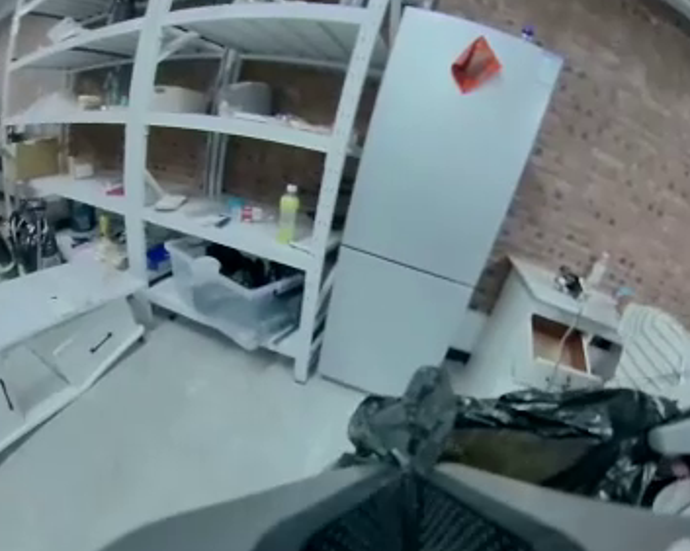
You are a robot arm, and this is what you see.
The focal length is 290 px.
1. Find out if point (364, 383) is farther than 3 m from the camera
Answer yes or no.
No.
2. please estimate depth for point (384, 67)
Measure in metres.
1.31 m.
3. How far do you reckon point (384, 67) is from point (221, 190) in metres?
1.21 m.
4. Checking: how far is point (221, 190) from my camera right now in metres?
1.89 m.
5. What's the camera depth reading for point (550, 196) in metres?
1.37 m.
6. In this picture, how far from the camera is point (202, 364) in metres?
1.37 m.
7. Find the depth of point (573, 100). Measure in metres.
1.18 m.
